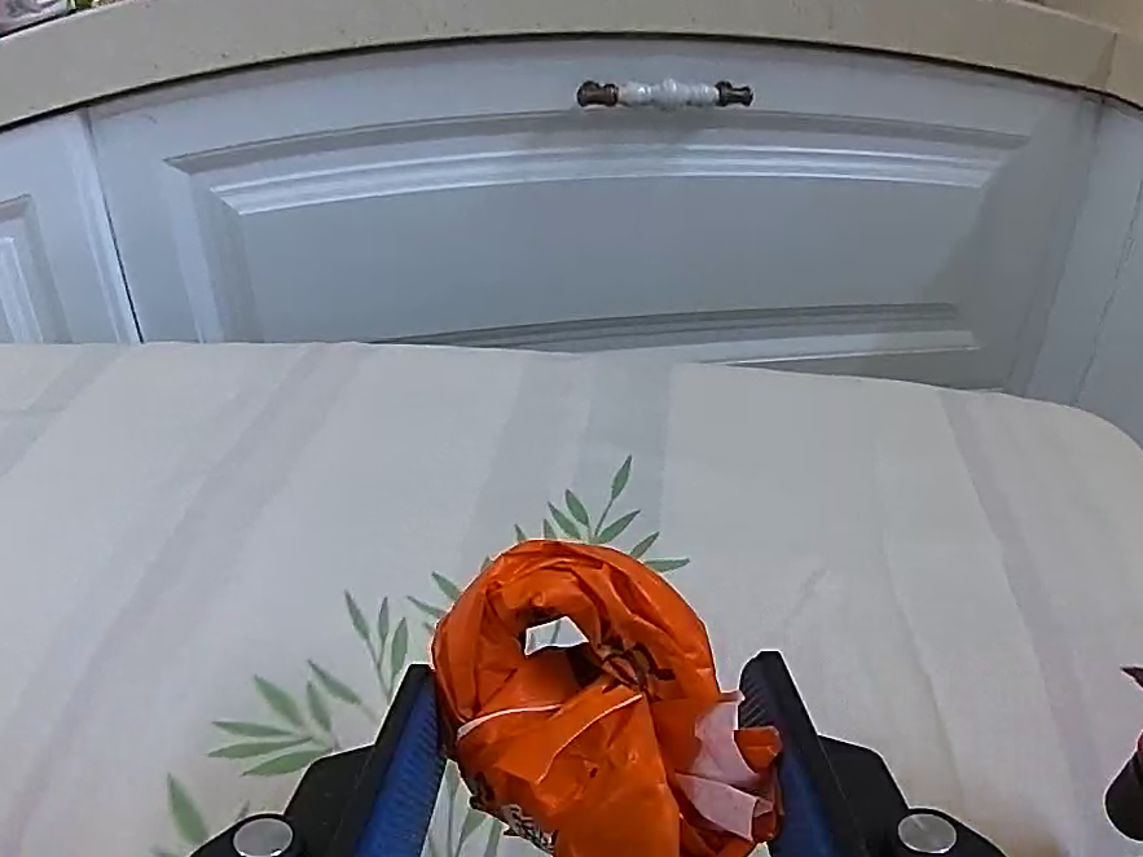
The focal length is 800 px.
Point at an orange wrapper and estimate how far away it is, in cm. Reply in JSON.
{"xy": [606, 748], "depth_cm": 9.7}
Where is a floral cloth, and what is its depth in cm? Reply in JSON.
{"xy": [23, 609], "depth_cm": 22.2}
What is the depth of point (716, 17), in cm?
44.5
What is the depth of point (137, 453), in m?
0.29
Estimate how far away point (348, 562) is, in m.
0.25
